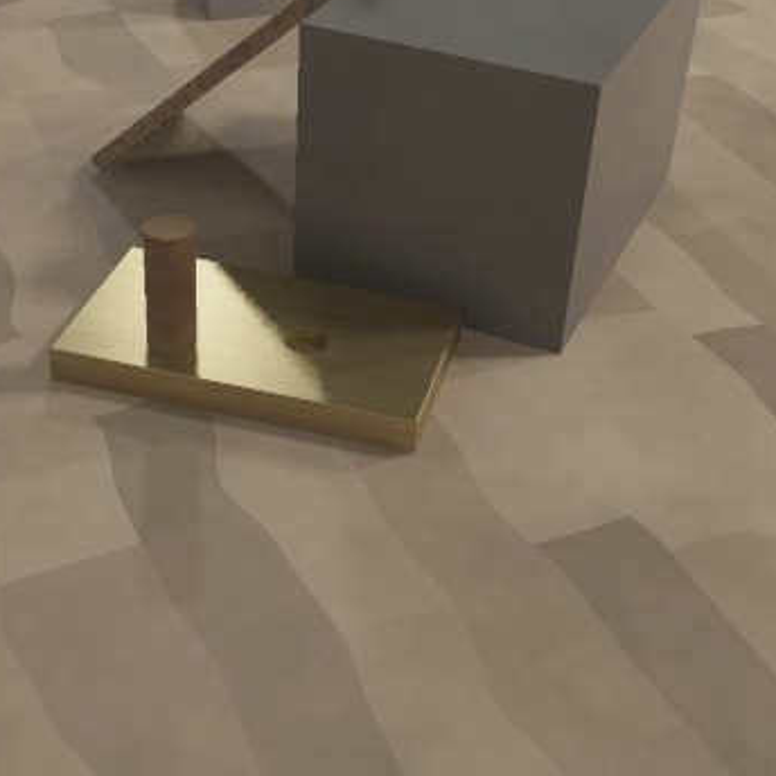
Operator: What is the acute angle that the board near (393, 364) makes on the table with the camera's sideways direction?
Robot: 14 deg
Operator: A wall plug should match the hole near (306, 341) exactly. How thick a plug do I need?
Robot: 0.5 inches
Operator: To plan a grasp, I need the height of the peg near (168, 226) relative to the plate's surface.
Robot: 1.5 inches
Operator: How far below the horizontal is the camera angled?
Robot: 35 deg
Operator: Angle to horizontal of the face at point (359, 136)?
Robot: 90 deg
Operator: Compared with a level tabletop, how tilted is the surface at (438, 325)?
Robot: 1 deg
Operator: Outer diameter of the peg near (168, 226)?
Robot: 0.6 inches
